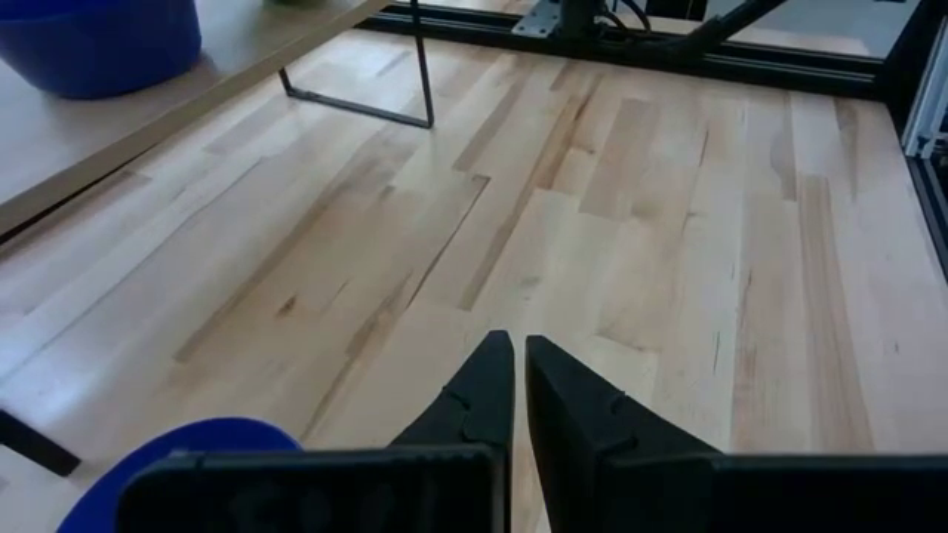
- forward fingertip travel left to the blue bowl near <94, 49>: 17.5 cm
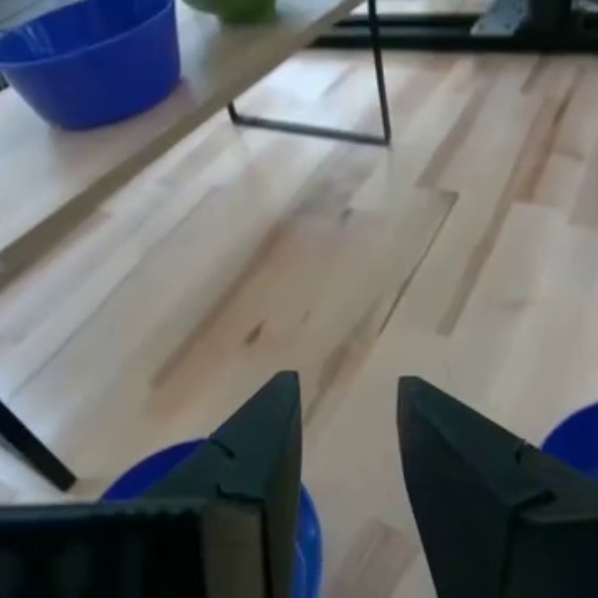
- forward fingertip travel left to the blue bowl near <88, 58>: 21.7 cm
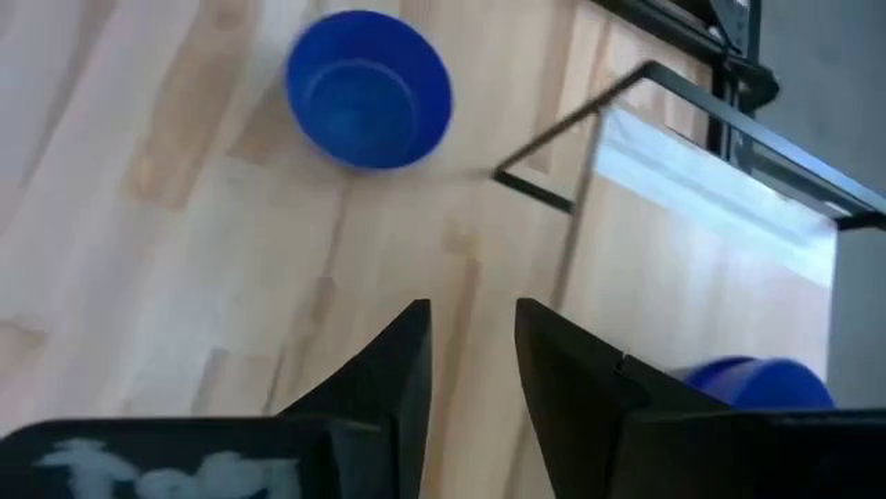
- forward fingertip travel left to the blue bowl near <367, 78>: 29.1 cm
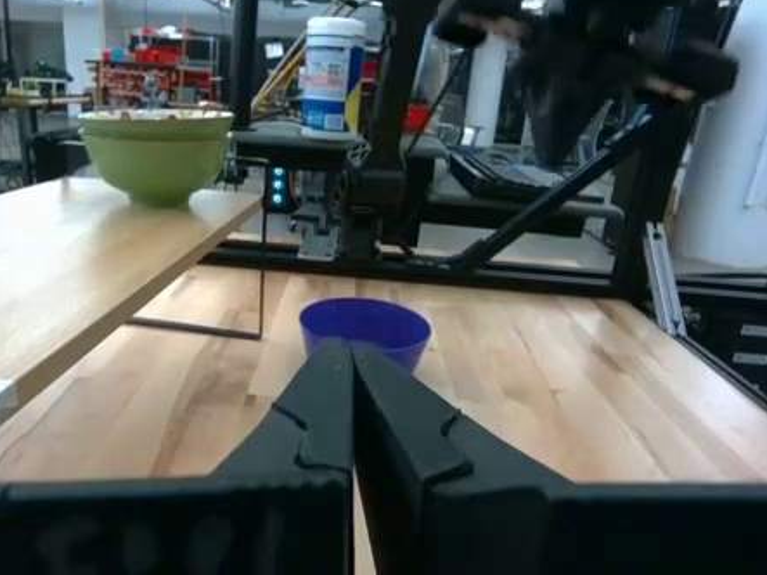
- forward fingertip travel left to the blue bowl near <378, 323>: 39.5 cm
